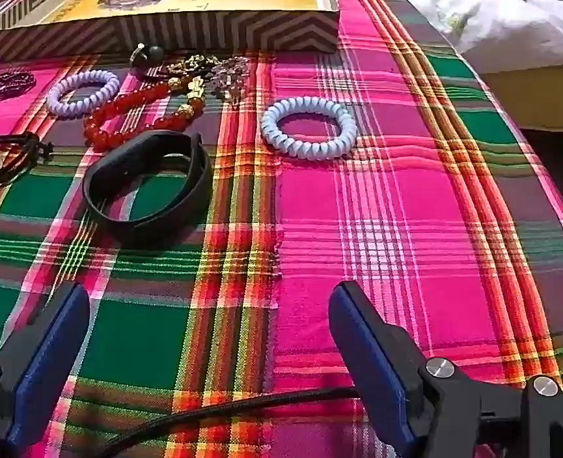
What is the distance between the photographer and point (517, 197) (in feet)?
0.66

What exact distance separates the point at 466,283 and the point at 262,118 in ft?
0.46

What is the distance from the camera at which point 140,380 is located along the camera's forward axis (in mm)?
131

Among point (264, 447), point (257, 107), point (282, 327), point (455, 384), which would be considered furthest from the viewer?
point (257, 107)

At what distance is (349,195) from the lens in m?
0.20

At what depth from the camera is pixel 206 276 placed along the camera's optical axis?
16.2 cm

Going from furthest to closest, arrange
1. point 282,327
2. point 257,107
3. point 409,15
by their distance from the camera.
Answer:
1. point 409,15
2. point 257,107
3. point 282,327

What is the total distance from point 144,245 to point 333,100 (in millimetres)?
154

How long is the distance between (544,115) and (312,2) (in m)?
0.63

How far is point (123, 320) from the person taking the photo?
0.15 meters

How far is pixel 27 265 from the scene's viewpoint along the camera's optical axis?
0.16 meters

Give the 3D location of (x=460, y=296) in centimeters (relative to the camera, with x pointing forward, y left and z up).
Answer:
(16.1, -7.9, -3.0)

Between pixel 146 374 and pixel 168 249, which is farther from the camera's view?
pixel 168 249

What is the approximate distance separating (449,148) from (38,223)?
9.16 inches

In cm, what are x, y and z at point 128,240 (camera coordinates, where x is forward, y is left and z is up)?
(16.7, 6.7, -0.6)

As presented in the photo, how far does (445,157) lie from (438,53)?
14.7cm

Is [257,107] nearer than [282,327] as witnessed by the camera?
No

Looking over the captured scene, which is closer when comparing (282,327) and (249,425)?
(249,425)

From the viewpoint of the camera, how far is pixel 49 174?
0.640 ft

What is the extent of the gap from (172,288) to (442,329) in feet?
0.37

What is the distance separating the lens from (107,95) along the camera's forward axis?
9.37 inches

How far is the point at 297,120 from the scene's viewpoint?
23.3cm

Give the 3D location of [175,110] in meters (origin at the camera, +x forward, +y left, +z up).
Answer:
(0.236, 0.065, 0.074)
